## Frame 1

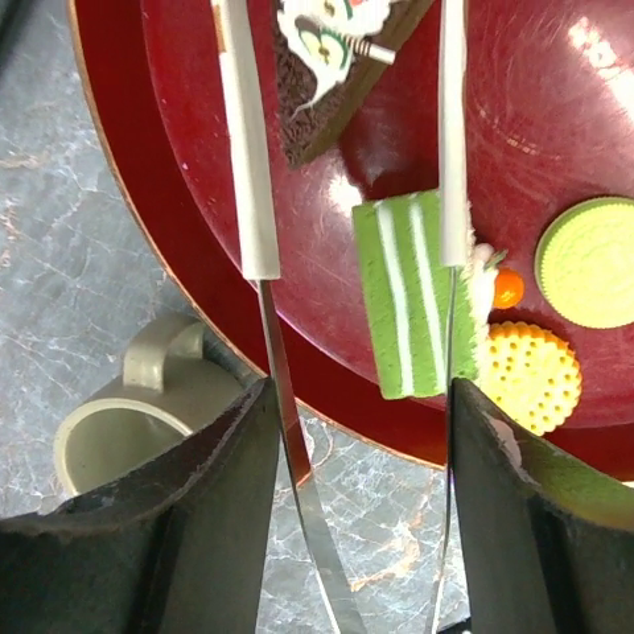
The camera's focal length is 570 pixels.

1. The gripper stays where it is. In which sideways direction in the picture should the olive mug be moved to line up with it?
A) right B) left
A
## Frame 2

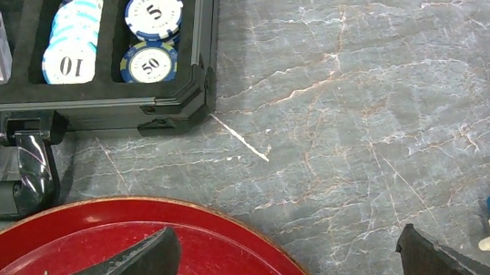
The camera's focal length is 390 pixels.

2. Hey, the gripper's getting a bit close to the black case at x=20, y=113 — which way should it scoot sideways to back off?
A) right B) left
A
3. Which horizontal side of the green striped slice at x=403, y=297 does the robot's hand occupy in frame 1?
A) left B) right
A
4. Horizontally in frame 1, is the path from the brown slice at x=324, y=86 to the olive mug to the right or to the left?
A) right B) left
B
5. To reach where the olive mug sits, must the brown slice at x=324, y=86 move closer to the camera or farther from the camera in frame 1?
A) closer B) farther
B
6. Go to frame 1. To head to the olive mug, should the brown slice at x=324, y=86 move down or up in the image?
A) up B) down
B
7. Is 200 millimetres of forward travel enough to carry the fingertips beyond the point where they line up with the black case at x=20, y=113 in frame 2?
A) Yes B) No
A
